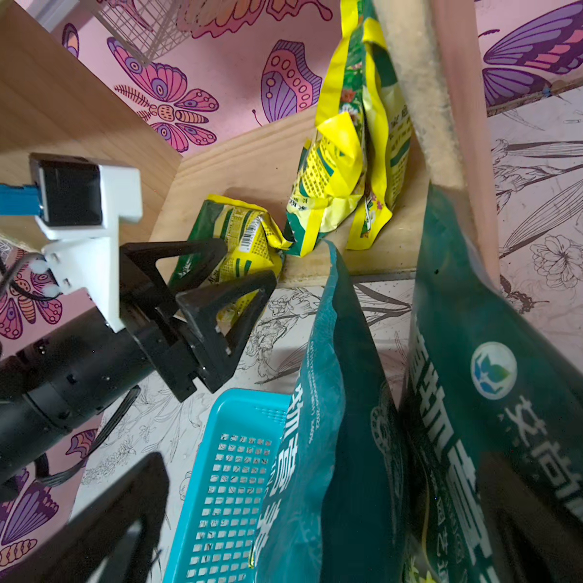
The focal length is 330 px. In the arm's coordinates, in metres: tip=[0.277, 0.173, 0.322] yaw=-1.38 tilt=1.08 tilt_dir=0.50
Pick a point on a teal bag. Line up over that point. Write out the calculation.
Teal bag: pixel (334, 508)
Going straight down, the gripper lands at: (420, 482)
Error right in the image ≈ -0.014 m
Error up in the image ≈ -0.010 m
Image right, in the arm's axes = (cos(yaw), sin(yaw)) = (cos(-1.38), sin(-1.38)) = (0.190, -0.982)
Image up, in the arm's axes = (-sin(yaw), cos(yaw)) = (0.982, 0.190)
Move = error right · image right + error up · image up = -0.014 · (0.190, -0.982) + (-0.010) · (0.982, 0.190) = (-0.012, 0.012) m
Target = tip + move = (0.277, 0.173) + (-0.012, 0.012) = (0.265, 0.185) m
Distance to move = √((-0.012)² + 0.012²) = 0.017 m
Lined up already (within 0.02 m)? 0.017 < 0.02, so yes
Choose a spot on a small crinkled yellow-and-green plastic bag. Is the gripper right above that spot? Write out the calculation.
Small crinkled yellow-and-green plastic bag: pixel (328, 191)
Going straight down, the gripper lands at: (420, 482)
Error right in the image ≈ -0.015 m
Error up in the image ≈ 0.136 m
Image right, in the arm's axes = (cos(yaw), sin(yaw)) = (cos(-1.38), sin(-1.38)) = (0.190, -0.982)
Image up, in the arm's axes = (-sin(yaw), cos(yaw)) = (0.982, 0.190)
Move = error right · image right + error up · image up = -0.015 · (0.190, -0.982) + 0.136 · (0.982, 0.190) = (0.131, 0.041) m
Target = tip + move = (0.277, 0.173) + (0.131, 0.041) = (0.408, 0.214) m
Distance to move = √(0.131² + 0.041²) = 0.137 m
Lined up (within 0.02 m)? 0.137 ≥ 0.02, so no
